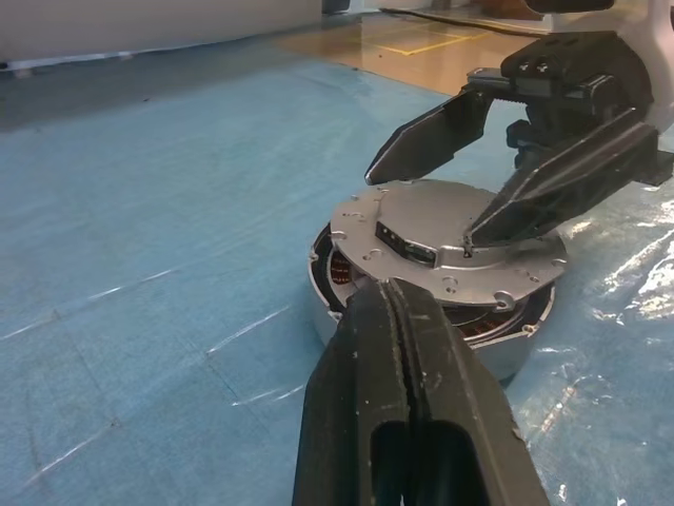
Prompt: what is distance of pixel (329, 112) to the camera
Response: The camera is 0.384 m from pixel (329, 112).

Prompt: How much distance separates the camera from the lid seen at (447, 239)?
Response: Its depth is about 0.146 m.

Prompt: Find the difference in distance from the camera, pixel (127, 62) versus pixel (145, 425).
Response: Pixel (127, 62) sits 0.398 m further back.

